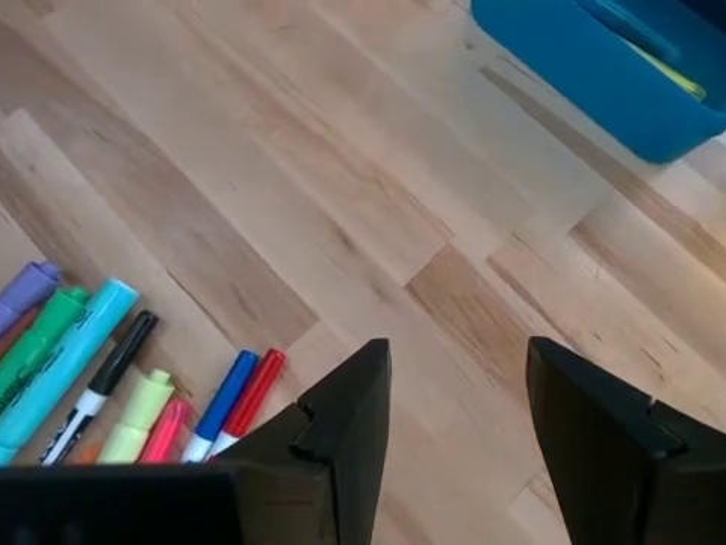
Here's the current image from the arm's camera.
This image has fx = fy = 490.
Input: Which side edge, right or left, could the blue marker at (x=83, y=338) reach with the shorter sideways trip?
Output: left
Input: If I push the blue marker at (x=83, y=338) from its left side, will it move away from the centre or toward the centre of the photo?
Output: toward the centre
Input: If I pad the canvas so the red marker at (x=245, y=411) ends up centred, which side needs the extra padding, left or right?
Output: left
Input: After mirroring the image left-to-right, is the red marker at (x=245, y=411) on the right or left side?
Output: right
